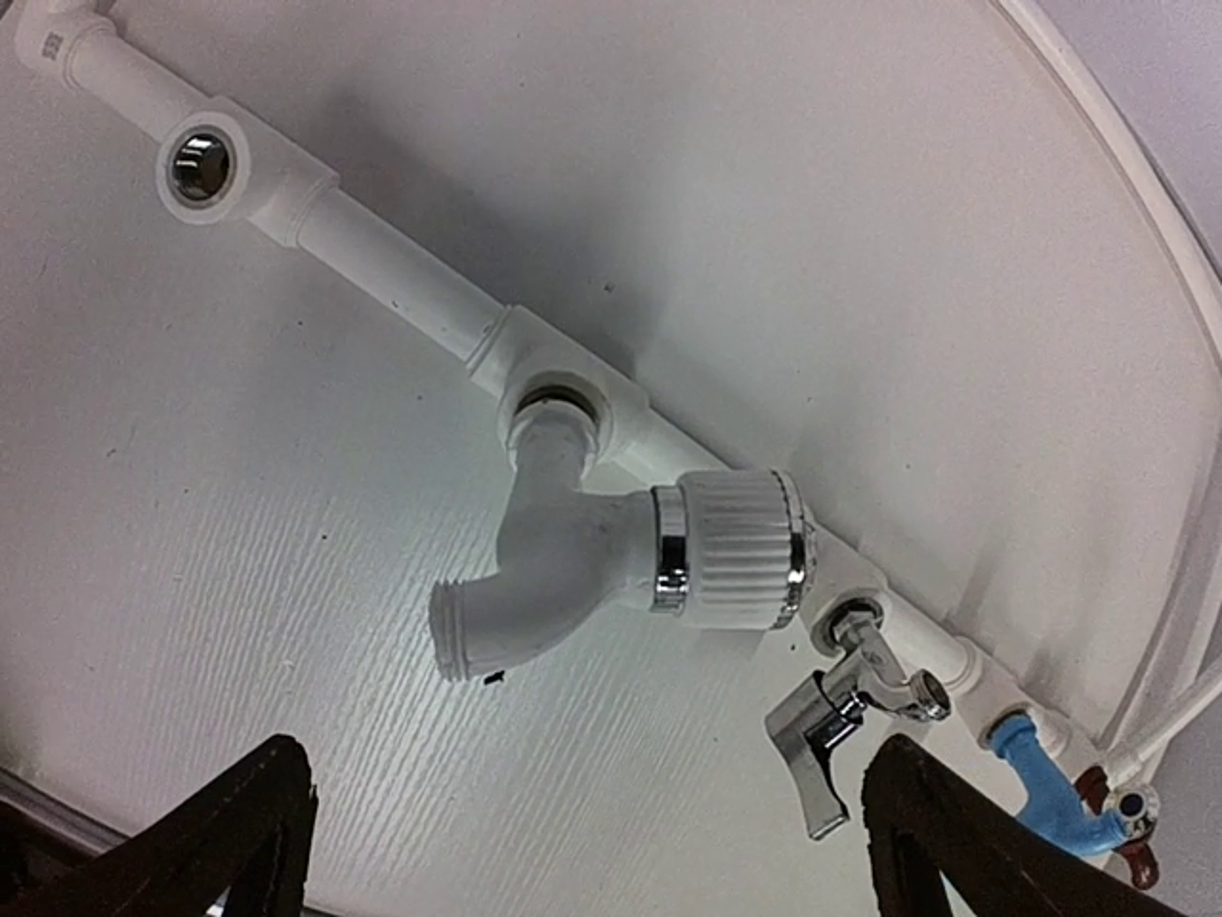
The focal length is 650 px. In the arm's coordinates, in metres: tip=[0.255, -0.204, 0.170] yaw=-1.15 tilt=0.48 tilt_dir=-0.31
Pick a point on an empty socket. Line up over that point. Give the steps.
Empty socket: pixel (197, 167)
Spot straight below the gripper: (459, 538)
Gap right in the picture ≈ -0.093 m
Gap up in the picture ≈ 0.136 m
Picture right, in the arm's axes = (cos(yaw), sin(yaw)) = (cos(-1.15), sin(-1.15)) = (0.408, -0.913)
Picture up, in the arm's axes = (-sin(yaw), cos(yaw)) = (0.913, 0.408)
Move = gap right × picture right + gap up × picture up = -0.093 × (0.408, -0.913) + 0.136 × (0.913, 0.408) = (0.086, 0.140) m
New position = tip + move = (0.255, -0.204) + (0.086, 0.140) = (0.341, -0.064) m
Distance to move = √(0.086² + 0.140²) = 0.164 m
Lined up before moving (within 0.02 m)? 0.164 ≥ 0.02, so no
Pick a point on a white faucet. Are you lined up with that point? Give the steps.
White faucet: pixel (631, 554)
Spot straight below the gripper: (459, 538)
Gap right in the picture ≈ 0.022 m
Gap up in the picture ≈ 0.024 m (measured in the arm's xy plane; from this camera angle, the point appears below the landing spot)
Picture right, in the arm's axes = (cos(yaw), sin(yaw)) = (cos(-1.15), sin(-1.15)) = (0.408, -0.913)
Picture up, in the arm's axes = (-sin(yaw), cos(yaw)) = (0.913, 0.408)
Move = gap right × picture right + gap up × picture up = 0.022 × (0.408, -0.913) + 0.024 × (0.913, 0.408) = (0.031, -0.010) m
New position = tip + move = (0.255, -0.204) + (0.031, -0.010) = (0.286, -0.214) m
Distance to move = √(0.031² + (-0.010)²) = 0.033 m
Lined up (within 0.02 m)? 0.033 ≥ 0.02, so no
